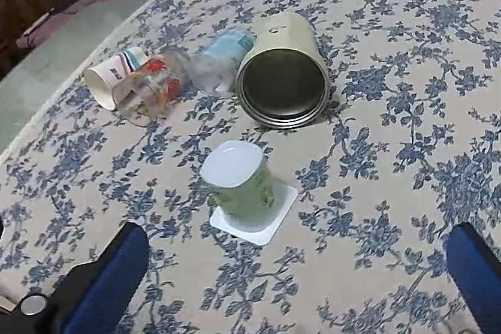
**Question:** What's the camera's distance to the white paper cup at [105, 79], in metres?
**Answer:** about 0.453 m

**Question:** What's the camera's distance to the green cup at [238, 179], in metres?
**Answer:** about 0.263 m

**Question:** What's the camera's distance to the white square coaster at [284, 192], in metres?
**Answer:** about 0.323 m

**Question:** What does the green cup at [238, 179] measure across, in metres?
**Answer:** about 0.049 m

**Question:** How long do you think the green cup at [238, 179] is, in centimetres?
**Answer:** about 7.8 cm

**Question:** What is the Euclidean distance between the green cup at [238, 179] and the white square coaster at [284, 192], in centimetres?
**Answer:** about 7.1 cm

